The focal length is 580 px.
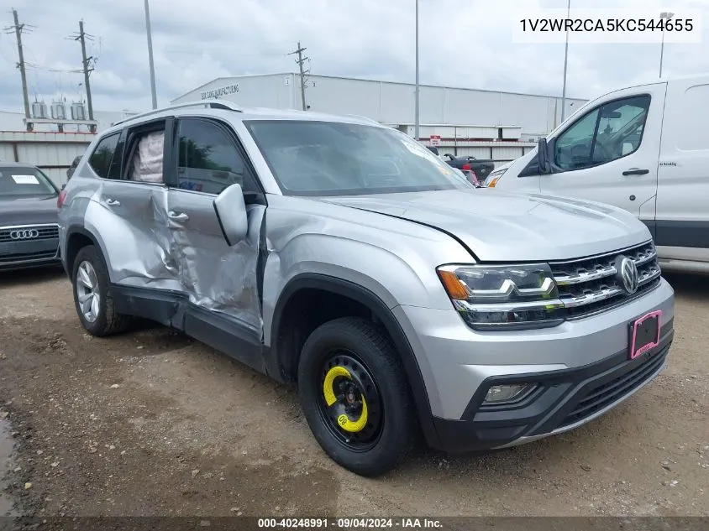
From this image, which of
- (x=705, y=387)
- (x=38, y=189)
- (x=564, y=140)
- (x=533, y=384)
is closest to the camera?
(x=533, y=384)

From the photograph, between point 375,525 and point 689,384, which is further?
point 689,384

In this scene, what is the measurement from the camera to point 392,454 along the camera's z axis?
2.53m

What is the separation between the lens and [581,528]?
7.73ft

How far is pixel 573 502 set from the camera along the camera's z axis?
253 centimetres

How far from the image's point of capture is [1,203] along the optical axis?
24.4ft

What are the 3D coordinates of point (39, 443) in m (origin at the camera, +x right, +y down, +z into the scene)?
(-1.73, 0.98, 3.16)

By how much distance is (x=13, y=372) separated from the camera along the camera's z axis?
13.8 ft

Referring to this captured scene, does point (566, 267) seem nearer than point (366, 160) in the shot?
Yes

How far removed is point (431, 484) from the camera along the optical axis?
269cm

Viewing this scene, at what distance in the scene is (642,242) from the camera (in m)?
2.88

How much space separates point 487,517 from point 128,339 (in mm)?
3516

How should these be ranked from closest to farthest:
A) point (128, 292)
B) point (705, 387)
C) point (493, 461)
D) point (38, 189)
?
point (493, 461), point (705, 387), point (128, 292), point (38, 189)

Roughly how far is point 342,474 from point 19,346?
3415 mm

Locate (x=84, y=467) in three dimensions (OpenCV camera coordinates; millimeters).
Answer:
(-1359, 1019, 2901)

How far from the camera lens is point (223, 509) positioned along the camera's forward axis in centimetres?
255

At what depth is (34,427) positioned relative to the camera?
132 inches

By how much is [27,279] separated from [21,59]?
4339 cm

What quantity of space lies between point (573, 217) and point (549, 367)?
0.88 meters

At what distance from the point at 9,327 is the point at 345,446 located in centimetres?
410

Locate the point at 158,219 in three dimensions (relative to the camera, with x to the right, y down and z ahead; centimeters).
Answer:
(-136, -32, 401)

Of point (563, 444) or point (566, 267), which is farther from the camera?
point (563, 444)

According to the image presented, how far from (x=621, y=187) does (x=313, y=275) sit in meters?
4.22
